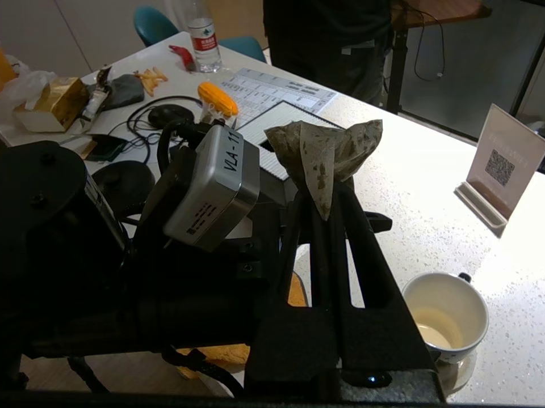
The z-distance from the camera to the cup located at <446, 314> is 1.4 feet.
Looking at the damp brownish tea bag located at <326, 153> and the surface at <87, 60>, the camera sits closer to the damp brownish tea bag located at <326, 153>.
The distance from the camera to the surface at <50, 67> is 6.3 feet.
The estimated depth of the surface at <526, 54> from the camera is 4.7 feet.
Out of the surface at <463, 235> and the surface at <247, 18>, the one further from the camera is the surface at <247, 18>.
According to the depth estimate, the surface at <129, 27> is 6.8 feet from the camera.
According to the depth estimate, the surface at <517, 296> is 1.5 feet from the camera.
